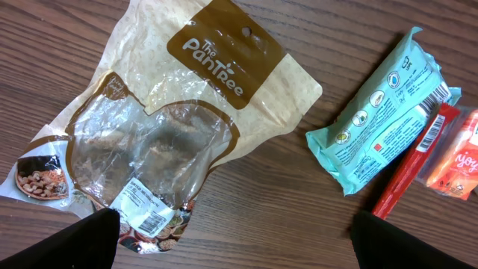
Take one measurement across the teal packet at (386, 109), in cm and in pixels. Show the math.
True size ≈ 12.2 cm
Edge pixels: (324, 167), (436, 63)
Size in the image = √((436 − 324)² + (167 − 63)²) = 153 px
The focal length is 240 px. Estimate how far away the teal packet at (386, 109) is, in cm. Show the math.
Distance from the camera = focal length × true size / size in the image = 240 × 12.2 / 153 = 19.1 cm
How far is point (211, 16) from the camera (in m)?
0.176
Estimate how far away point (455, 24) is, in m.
0.197
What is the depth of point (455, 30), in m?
0.199
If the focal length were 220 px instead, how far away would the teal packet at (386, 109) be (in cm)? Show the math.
Distance from the camera = focal length × true size / size in the image = 220 × 12.2 / 153 = 17.5 cm
